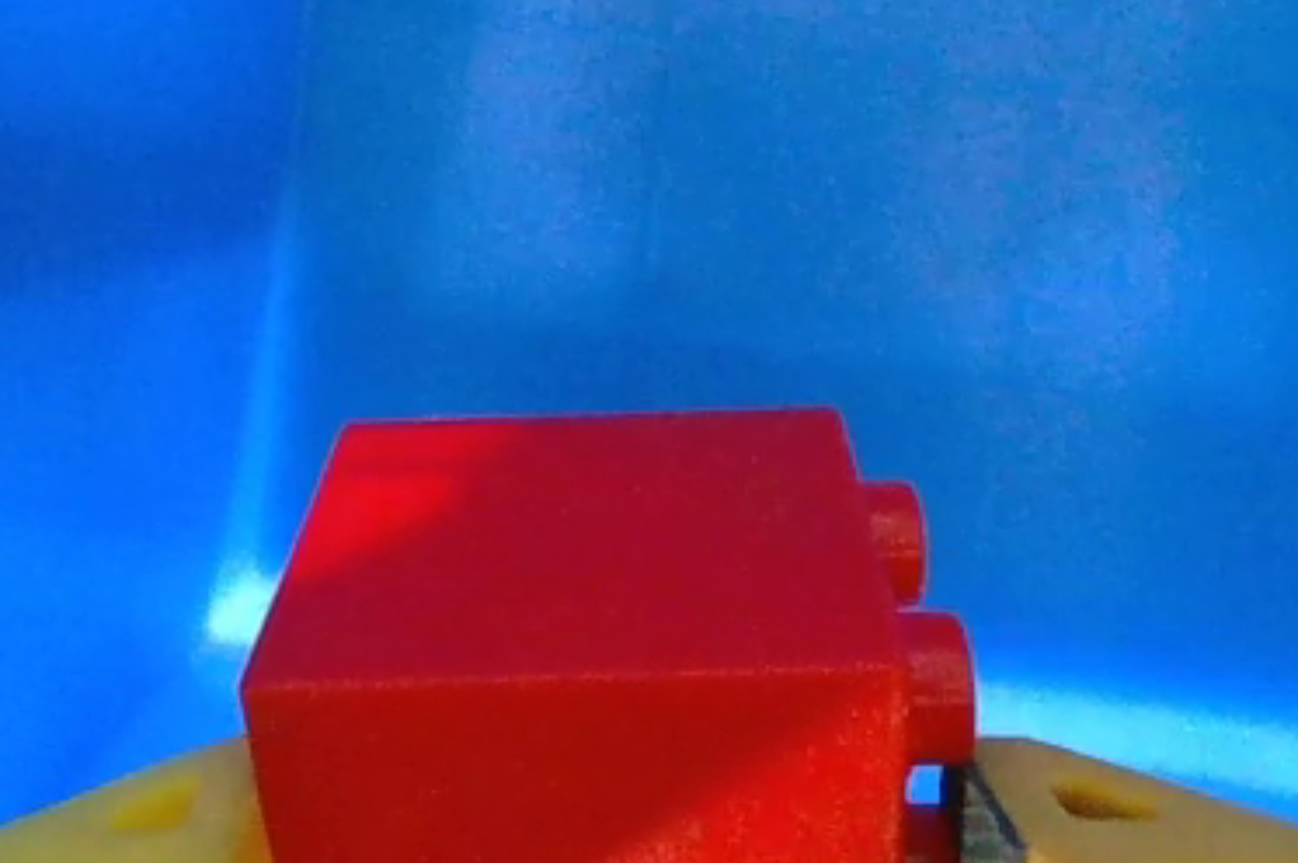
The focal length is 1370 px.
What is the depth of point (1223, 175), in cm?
14.8
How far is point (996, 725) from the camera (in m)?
0.155
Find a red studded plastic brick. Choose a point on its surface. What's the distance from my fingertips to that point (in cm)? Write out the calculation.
Where the fingertips would meet: pixel (631, 819), depth ≈ 9.3 cm
Red studded plastic brick: pixel (600, 683), depth ≈ 7.5 cm
Forward = object depth − fingertip depth = 7.5 − 9.3 = -1.8 cm
Right of the fingertips ≈ -0.2 cm
Down from the fingertips ≈ -1.4 cm
Distance = √(forward² + right² + down²) = √((-1.8)² + (-0.2)² + (-1.4)²) = 2.3 cm
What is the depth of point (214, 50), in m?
0.137
